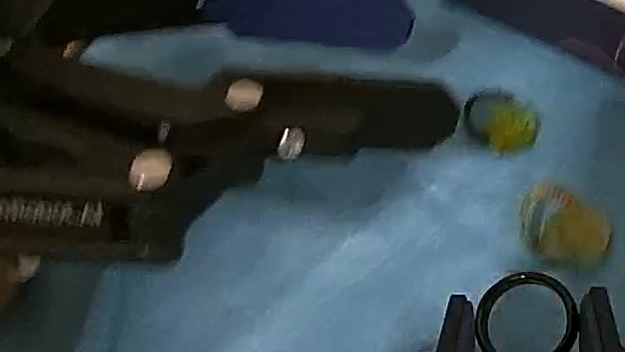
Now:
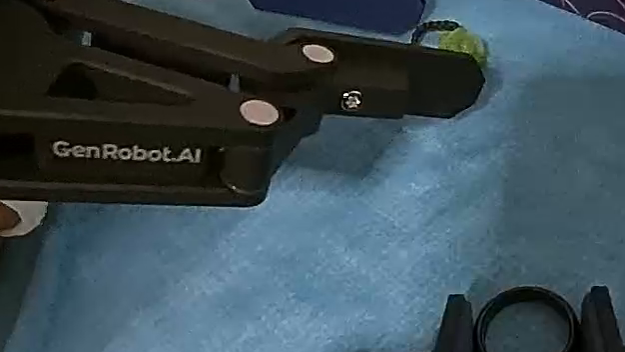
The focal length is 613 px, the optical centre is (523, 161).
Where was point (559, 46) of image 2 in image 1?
[607, 123]
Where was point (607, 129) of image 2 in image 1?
out of view
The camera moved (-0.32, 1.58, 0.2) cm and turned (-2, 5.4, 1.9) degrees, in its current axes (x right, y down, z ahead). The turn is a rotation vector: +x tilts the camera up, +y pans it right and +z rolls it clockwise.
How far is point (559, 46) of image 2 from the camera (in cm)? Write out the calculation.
Same point in image 1: (607, 123)
Lens distortion: small
Corrected for the turn = (607, 123) rotated by (2, -5.4, -1.9) degrees = (547, 100)
Disparity in y = 100 − 46 = 54 px
Pixels from centre = 100 − 161 = -61 px
Depth = (focal length × move down − pixels from centre × move ahead) ÷ disparity = (613 × 1.58 − (-61) × 0.2) ÷ 54 = (968.54 − (-12.2)) ÷ 54 = 980.74 ÷ 54 = 18.2 cm
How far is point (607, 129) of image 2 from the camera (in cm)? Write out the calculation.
Same point in image 1: out of view, so can't triangulate
Depth by eye ≈ 16.2 cm
